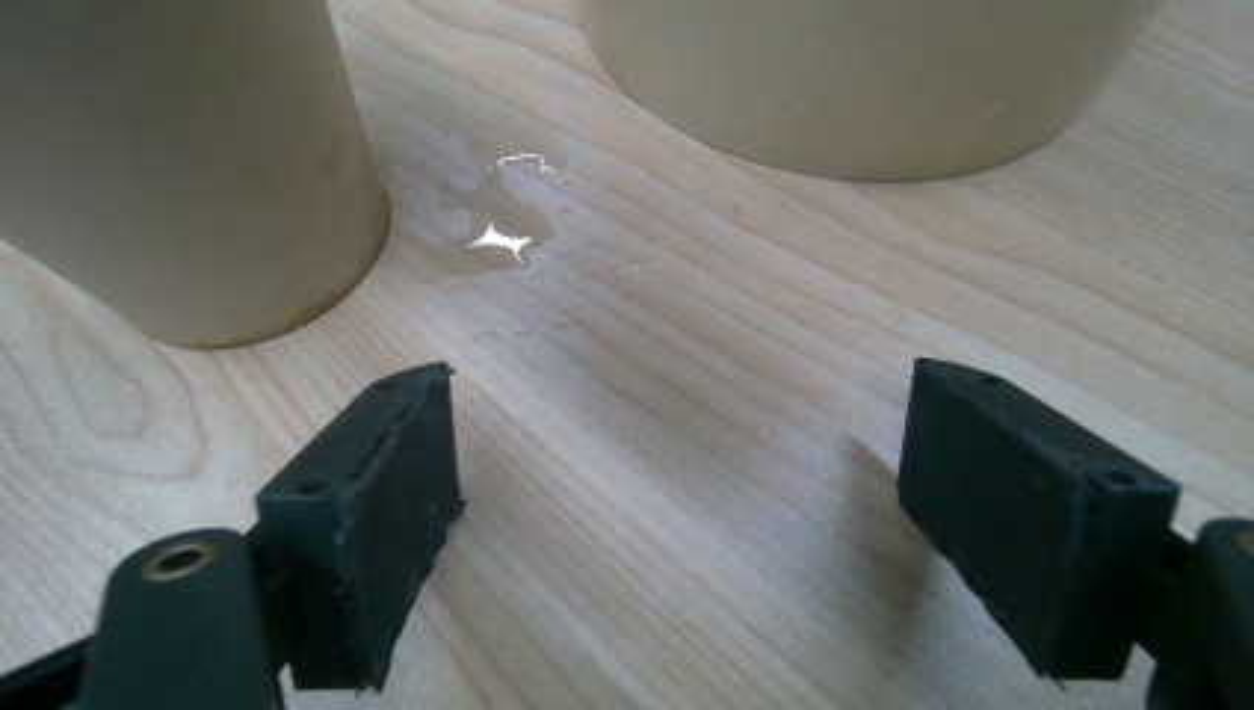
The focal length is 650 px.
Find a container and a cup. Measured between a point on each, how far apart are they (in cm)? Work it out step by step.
Container: at (870, 72), depth ~ 11.6 cm
Cup: at (181, 164), depth ~ 8.3 cm
Gap across the image ~ 10.6 cm
Depth gap = 11.6 - 8.3 = 3.3 cm
Straight-line distance = sqrt(gap across the image**2 + depth gap**2) = sqrt(10.6**2 + 3.3**2) = 11.1 cm
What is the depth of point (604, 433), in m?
0.109
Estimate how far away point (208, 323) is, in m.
0.110
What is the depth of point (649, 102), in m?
0.147
